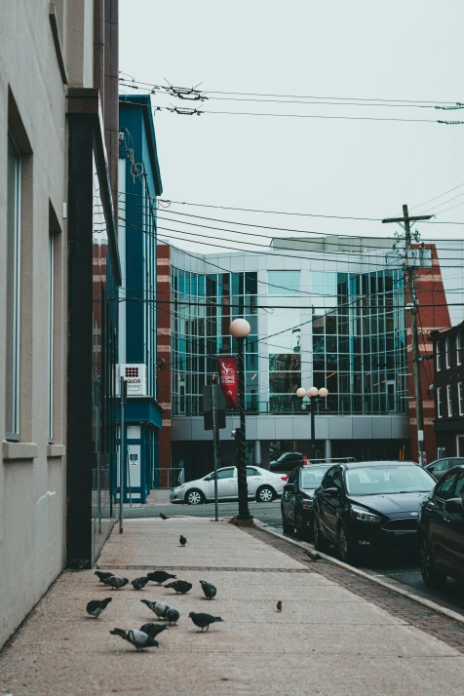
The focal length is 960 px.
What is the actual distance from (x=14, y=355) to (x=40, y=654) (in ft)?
8.13

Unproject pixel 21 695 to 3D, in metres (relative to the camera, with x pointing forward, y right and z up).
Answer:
(5.35, -1.17, -1.94)

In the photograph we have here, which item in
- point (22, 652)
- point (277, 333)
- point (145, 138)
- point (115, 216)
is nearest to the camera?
point (22, 652)

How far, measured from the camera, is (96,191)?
12469mm

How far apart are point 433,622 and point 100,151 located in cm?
770

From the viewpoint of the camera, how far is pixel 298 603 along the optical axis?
9.16 m

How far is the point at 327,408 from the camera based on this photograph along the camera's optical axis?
209 feet

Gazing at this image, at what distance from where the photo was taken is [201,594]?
9.54 m

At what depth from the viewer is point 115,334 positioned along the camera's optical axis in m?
20.9

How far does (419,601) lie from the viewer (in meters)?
9.73

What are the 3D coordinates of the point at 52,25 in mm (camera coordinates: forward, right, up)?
(9743, -1815, 3251)

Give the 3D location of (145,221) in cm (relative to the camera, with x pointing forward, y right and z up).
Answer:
(4391, -393, 576)

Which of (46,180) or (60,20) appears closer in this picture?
(46,180)

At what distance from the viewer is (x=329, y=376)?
6469 centimetres

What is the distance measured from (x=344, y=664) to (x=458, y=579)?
418 centimetres

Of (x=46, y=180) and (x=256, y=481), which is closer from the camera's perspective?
(x=46, y=180)

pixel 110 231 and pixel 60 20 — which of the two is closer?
pixel 60 20

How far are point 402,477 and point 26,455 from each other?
8791 mm

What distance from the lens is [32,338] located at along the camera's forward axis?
8122mm

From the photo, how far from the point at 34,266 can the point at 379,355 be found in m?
58.2

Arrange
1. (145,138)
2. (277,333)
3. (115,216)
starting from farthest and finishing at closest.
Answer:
(277,333), (145,138), (115,216)

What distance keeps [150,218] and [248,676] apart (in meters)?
41.5

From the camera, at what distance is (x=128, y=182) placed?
131ft
